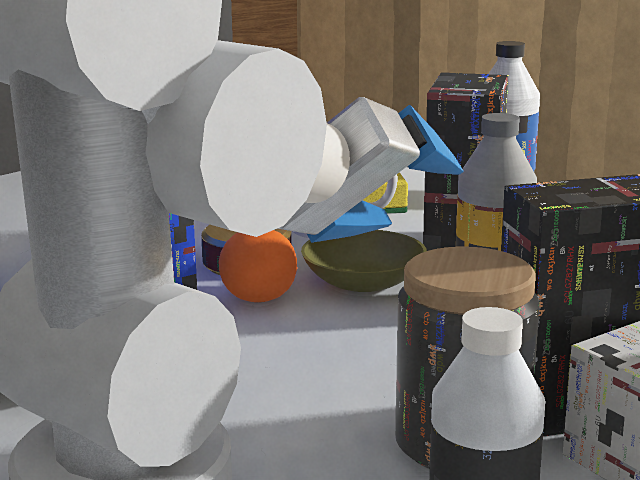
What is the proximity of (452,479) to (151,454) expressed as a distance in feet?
0.536

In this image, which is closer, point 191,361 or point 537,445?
point 537,445

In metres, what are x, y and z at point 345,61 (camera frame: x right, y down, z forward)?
(0.117, -0.821, 4.872)

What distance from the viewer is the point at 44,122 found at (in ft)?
1.731

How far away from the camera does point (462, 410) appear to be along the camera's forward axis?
20.78 inches

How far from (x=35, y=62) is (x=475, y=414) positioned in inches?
10.78

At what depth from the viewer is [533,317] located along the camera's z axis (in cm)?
64.0

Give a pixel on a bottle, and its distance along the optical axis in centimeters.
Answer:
(487, 405), 52.4 centimeters

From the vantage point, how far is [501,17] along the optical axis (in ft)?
13.489

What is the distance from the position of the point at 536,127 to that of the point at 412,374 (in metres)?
0.556

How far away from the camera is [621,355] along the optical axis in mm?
643

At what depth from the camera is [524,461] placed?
21.03 inches

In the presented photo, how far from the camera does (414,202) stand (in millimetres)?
1184

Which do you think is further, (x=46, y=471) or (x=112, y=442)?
(x=46, y=471)

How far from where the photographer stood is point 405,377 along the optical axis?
2.165 ft

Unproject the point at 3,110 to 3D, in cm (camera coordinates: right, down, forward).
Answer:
(-38.2, -15.6, 127.7)

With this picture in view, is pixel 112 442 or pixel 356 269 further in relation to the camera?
pixel 356 269

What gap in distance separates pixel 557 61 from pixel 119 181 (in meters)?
3.610
